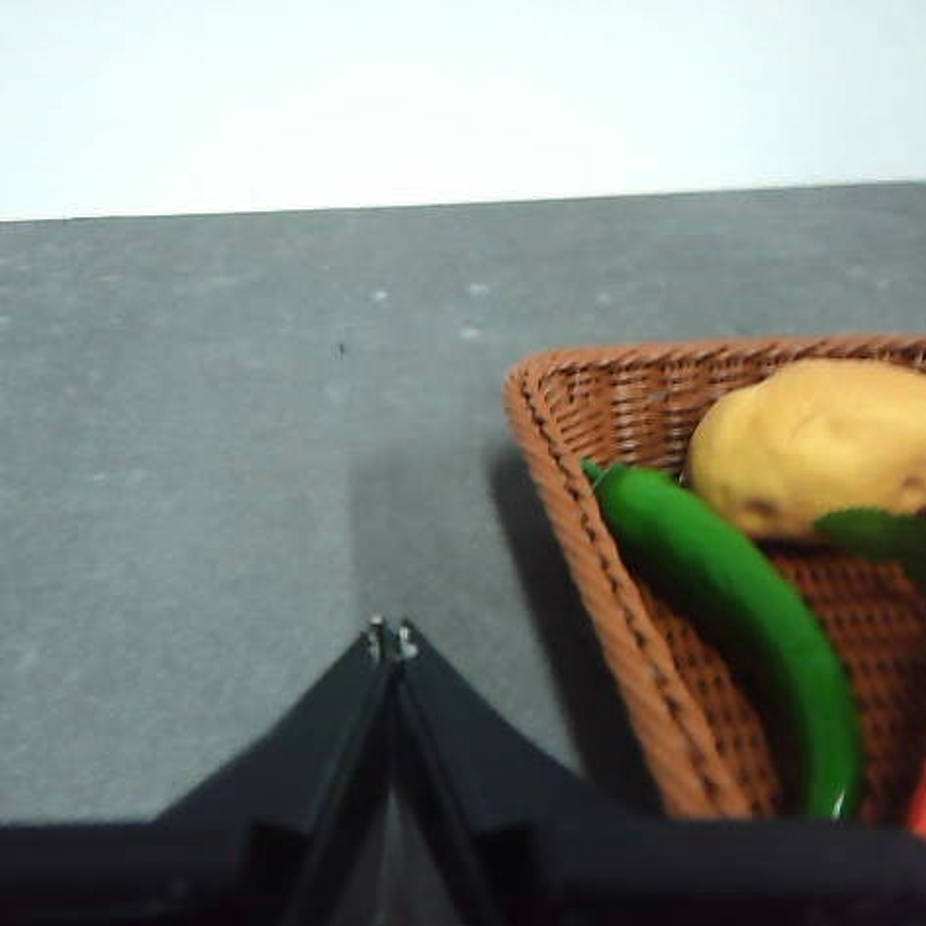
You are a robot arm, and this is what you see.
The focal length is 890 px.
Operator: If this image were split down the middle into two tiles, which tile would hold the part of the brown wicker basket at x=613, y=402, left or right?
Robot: right
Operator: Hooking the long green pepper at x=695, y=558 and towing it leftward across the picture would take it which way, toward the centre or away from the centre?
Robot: toward the centre
